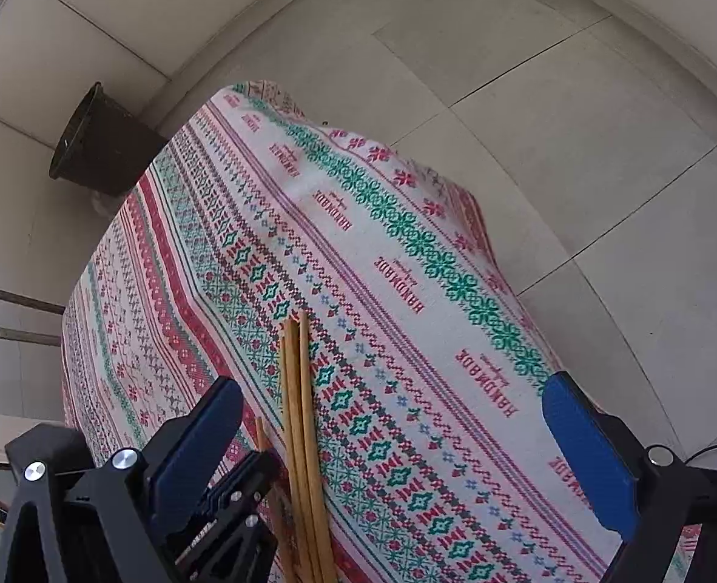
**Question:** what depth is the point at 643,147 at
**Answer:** The image puts the point at 643,147 at a depth of 359 millimetres.

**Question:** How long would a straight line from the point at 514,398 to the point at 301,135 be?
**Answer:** The direct distance between the point at 514,398 and the point at 301,135 works out to 238 millimetres.

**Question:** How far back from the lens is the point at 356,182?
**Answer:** Seen from the camera, the point at 356,182 lies at a depth of 235 millimetres.

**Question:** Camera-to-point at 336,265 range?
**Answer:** By my estimate, the point at 336,265 is 226 millimetres from the camera.

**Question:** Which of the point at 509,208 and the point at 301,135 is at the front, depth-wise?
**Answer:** Of the point at 509,208 and the point at 301,135, the shallower in depth is the point at 301,135.

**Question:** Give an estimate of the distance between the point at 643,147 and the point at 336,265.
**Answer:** The direct distance between the point at 643,147 and the point at 336,265 works out to 444 millimetres.

